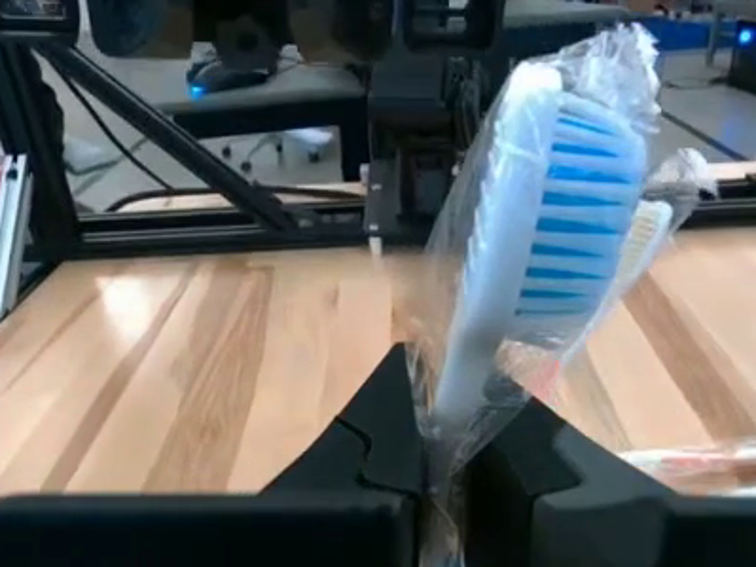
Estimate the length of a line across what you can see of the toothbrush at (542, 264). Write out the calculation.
True size ≈ 1.7 cm
Edge pixels: (468, 247), (613, 281)
Size in pixels = √((613 - 468)² + (281 - 247)²) = 149 px
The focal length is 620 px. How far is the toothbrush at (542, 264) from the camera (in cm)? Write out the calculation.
Depth = focal length × true size / size in pixels = 620 × 1.7 / 149 = 7.1 cm
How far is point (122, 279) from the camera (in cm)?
54.1
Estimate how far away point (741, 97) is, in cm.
418.6
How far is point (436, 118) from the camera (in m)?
0.517
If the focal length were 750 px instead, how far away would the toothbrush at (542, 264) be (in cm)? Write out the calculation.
Depth = focal length × true size / size in pixels = 750 × 1.7 / 149 = 8.6 cm
